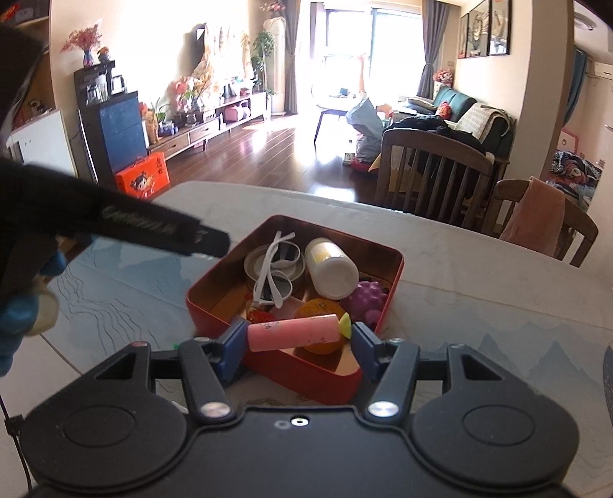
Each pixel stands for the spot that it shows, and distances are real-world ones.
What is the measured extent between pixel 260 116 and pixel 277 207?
4.169m

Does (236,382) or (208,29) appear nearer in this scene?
(236,382)

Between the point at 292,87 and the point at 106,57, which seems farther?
the point at 292,87

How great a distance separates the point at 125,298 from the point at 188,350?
1.059ft

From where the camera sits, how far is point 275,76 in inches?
147.61

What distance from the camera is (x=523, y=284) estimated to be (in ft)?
1.201

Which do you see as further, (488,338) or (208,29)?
(208,29)

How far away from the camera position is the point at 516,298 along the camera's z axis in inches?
13.55

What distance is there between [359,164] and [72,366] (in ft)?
7.983

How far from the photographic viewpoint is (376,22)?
3108mm

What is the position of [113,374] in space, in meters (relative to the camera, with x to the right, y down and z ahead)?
(-0.057, 0.034, 0.067)

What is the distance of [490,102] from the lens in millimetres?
1763

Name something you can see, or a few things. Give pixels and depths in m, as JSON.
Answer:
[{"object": "orange ball", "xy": [320, 306], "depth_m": 0.261}, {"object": "purple spiky ball", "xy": [367, 297], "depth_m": 0.282}, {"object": "red tin box", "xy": [202, 297], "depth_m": 0.293}]

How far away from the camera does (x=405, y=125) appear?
193.9 cm

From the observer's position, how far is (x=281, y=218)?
0.376 metres

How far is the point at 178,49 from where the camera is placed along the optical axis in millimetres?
2233

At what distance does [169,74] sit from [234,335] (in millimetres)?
3263

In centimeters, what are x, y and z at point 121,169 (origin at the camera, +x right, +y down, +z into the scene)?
(-141.7, -71.6, 181.3)
